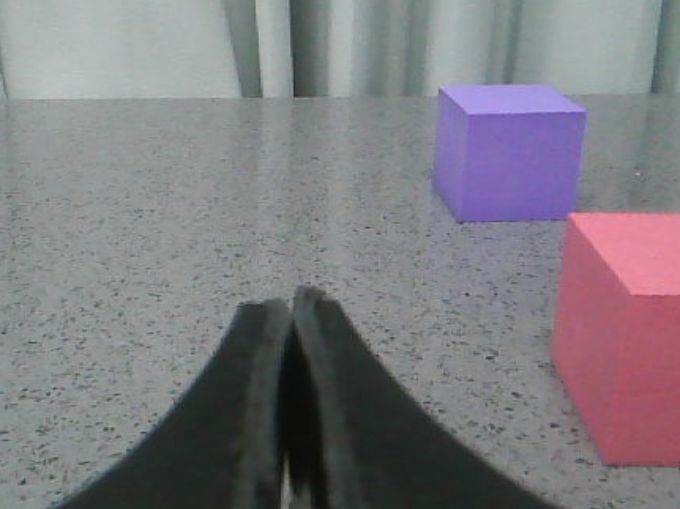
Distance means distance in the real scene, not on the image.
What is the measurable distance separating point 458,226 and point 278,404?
0.322 metres

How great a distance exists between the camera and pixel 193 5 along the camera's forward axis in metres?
0.605

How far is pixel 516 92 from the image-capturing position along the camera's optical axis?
1.419 ft

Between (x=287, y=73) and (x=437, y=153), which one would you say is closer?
(x=437, y=153)

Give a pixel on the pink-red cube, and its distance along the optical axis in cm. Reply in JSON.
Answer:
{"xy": [676, 334], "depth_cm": 23.0}

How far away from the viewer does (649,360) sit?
233 mm

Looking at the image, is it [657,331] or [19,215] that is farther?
[19,215]

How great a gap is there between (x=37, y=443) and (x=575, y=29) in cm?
56.5

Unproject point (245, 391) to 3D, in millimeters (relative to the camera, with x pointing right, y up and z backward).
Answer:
(-11, -15, -90)

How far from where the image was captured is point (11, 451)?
244mm

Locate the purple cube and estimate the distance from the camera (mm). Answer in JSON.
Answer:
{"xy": [507, 150], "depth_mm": 397}

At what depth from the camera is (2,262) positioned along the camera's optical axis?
0.359 meters

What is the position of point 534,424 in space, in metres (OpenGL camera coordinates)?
(0.063, -0.055, -0.265)

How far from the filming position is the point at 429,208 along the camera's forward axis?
42.8cm

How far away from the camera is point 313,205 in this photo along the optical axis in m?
0.430

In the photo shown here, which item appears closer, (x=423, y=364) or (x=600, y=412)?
(x=600, y=412)

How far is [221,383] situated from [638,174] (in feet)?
1.462

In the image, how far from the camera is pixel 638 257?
0.804 ft
